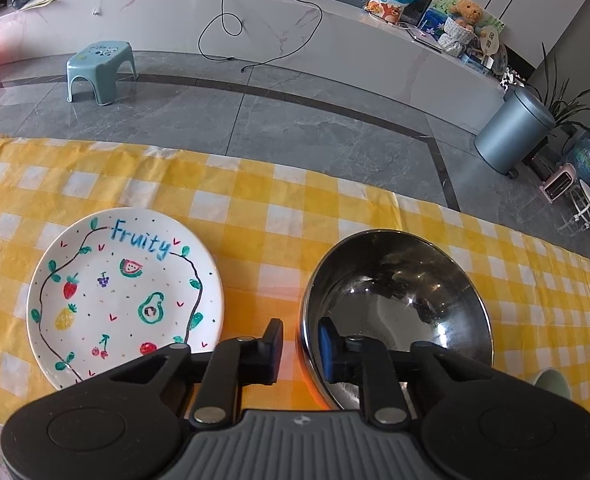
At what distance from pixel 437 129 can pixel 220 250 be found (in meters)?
1.311

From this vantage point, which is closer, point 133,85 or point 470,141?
point 133,85

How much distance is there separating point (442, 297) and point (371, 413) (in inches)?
6.01

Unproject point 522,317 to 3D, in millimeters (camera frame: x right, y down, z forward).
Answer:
(260, 86, 272)

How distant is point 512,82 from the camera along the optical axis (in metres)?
1.060

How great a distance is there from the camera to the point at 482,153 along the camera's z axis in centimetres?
122.1

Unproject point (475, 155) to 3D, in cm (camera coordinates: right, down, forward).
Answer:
(82.6, -39.6, 121.0)

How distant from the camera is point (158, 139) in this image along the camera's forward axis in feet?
2.591

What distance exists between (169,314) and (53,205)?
0.150 meters

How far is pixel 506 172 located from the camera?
1206 mm

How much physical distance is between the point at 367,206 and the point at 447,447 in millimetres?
255

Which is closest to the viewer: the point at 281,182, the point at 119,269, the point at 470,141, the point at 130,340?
the point at 130,340

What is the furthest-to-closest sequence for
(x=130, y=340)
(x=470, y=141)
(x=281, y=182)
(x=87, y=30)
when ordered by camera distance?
1. (x=470, y=141)
2. (x=87, y=30)
3. (x=281, y=182)
4. (x=130, y=340)

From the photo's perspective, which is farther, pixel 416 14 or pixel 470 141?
pixel 470 141

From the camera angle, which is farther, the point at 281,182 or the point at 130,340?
the point at 281,182

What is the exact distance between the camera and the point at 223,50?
1047mm

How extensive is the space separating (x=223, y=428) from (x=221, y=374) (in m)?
0.022

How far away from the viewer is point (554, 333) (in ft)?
0.906

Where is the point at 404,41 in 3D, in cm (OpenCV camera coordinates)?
(42.6, -79.1, 97.7)

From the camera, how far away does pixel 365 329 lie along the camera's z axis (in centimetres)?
18.4

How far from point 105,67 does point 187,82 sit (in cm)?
31.4

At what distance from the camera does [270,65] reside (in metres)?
1.120

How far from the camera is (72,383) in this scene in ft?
0.464
